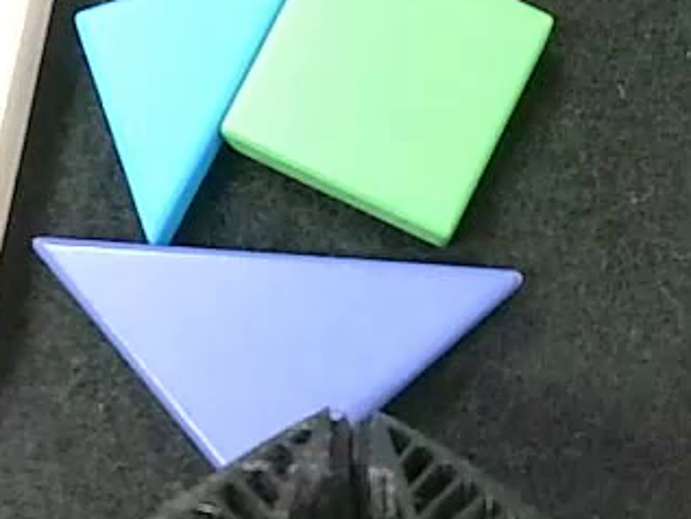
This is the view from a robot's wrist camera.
Prompt: What's the range from the camera to the spot at pixel (478, 459)?
Response: about 5.4 inches

Prompt: Between the spot at pixel (624, 3) and the spot at pixel (624, 352), what's the distance?
Response: about 2.0 inches

Prompt: Can you measure the spot at pixel (393, 302) to the spot at pixel (101, 234)?
Response: about 1.7 inches

Prompt: I want to know how far the spot at pixel (393, 302) is from the camera.
Response: about 5.2 inches

Prompt: Tell me the distance between the spot at pixel (456, 404) and the spot at pixel (478, 459).
Response: about 0.3 inches

Prompt: Camera distance of the spot at pixel (624, 3)?
Response: about 5.7 inches

